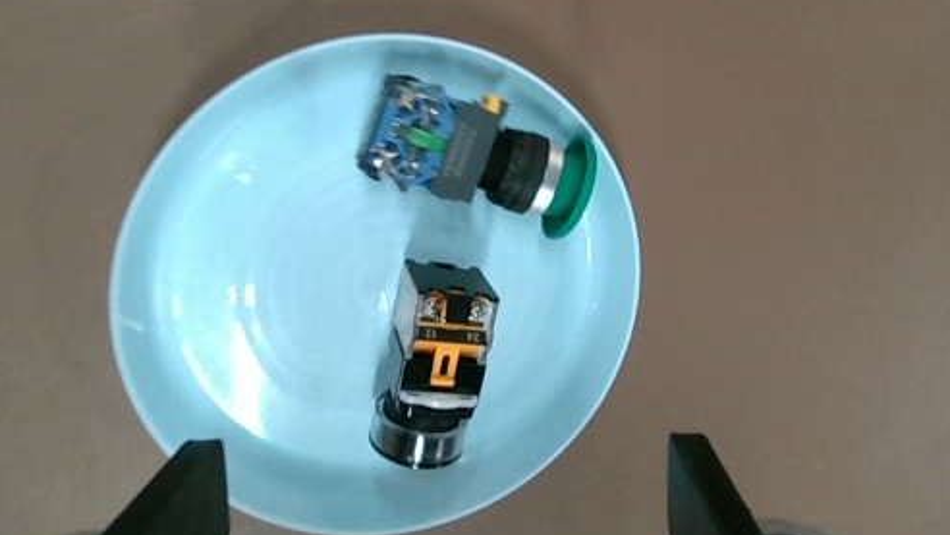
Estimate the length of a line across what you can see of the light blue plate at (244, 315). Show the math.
Actual size ≈ 18.8 cm
Opposite edges: (178, 128), (575, 439)
Size in the image = √((575 − 178)² + (439 − 128)²) = 504 px
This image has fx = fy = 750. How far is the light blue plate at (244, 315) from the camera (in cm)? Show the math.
Distance = focal length × actual size ÷ size in the image = 750 × 18.8 ÷ 504 = 28.0 cm
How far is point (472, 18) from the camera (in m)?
0.27
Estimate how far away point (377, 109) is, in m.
0.25
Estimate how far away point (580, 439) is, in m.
0.32
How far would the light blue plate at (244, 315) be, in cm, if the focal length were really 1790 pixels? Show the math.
Distance = focal length × actual size ÷ size in the image = 1790 × 18.8 ÷ 504 = 66.8 cm
